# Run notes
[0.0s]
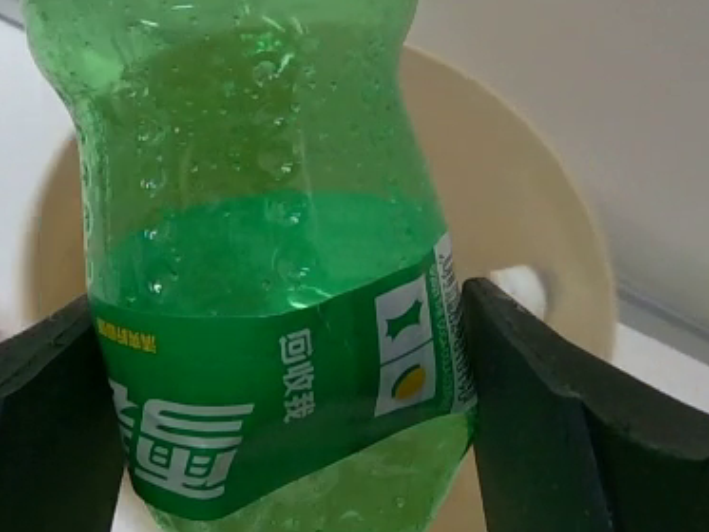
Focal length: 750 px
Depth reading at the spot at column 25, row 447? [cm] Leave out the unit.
9.1

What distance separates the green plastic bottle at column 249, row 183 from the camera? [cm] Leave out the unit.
10.4

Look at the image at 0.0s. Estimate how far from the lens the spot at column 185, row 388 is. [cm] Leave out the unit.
10.2

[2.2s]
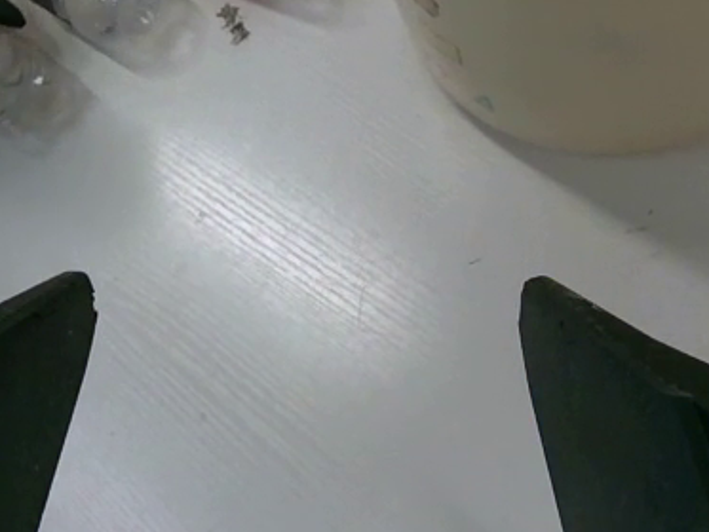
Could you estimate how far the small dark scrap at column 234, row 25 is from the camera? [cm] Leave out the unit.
44.3

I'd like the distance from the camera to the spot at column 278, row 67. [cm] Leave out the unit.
43.0

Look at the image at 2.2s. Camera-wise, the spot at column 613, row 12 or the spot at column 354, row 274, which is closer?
spot at column 613, row 12

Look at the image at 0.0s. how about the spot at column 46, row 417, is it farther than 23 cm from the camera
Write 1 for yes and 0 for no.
0

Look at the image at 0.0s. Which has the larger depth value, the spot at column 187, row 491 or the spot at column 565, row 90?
spot at column 565, row 90

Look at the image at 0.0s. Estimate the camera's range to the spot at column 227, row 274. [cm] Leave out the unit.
10.2

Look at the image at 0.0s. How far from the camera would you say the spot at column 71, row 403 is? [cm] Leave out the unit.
10.5

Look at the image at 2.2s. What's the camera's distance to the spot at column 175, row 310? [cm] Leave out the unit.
40.9

